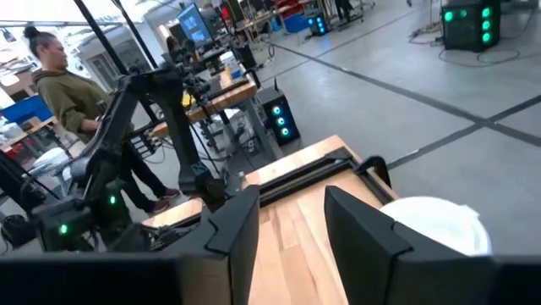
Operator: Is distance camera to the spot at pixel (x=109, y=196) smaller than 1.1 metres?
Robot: yes
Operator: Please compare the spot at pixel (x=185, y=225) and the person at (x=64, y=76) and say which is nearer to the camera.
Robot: That's the spot at pixel (x=185, y=225).
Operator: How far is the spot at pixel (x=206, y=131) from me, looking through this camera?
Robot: Estimated at 3.28 metres.
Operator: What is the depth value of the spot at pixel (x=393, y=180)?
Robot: Roughly 1.84 metres.
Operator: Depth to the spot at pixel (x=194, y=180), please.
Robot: The camera is 0.66 metres from the spot at pixel (x=194, y=180).
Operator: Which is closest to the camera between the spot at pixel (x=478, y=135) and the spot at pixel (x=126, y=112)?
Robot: The spot at pixel (x=126, y=112) sits closer.
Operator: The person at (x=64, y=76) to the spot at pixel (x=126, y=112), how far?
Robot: That's roughly 1.82 metres.
